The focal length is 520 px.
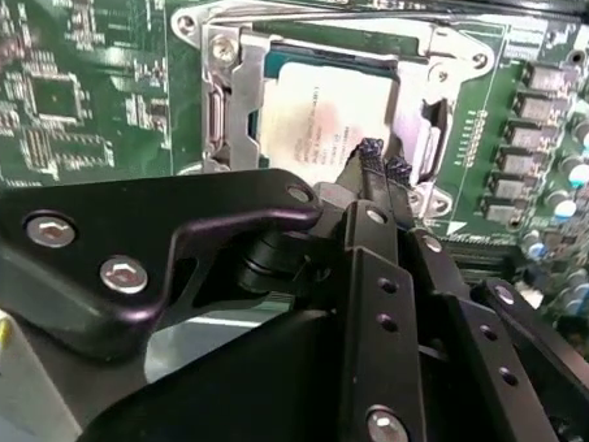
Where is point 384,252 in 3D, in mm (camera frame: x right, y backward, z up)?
(19, -105, -7)

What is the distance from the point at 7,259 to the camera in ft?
0.226

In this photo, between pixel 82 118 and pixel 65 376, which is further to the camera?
pixel 82 118

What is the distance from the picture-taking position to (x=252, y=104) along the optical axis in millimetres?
169

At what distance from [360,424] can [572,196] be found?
0.165m

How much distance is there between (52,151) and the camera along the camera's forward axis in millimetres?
191

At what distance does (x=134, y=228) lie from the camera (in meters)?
0.082

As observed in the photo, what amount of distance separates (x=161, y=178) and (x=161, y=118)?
92 millimetres

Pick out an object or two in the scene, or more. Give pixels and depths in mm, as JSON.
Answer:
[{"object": "cpu cover", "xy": [237, 100], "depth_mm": 169}]

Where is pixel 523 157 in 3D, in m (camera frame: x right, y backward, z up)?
(0.080, -0.174, 0.022)

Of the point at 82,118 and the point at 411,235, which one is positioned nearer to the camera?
the point at 411,235

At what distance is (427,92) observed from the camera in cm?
16.6

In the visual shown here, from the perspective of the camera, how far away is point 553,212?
18.5 cm

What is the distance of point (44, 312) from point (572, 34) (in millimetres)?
165

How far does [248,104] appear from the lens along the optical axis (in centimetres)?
16.9

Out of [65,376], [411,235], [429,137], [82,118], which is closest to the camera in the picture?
[65,376]

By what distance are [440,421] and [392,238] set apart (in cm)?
4.6

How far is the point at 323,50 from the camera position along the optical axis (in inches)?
6.34
